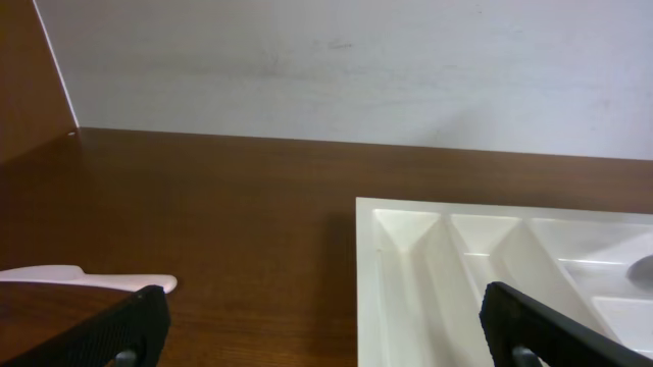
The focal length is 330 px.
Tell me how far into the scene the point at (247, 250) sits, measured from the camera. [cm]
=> 36.0 cm
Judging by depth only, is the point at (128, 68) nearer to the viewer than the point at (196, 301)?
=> No
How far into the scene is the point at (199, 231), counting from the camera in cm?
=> 38.3 cm
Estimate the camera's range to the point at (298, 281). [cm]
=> 32.3 cm
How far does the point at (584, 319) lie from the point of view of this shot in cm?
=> 24.1 cm
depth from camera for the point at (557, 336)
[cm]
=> 6.6 cm
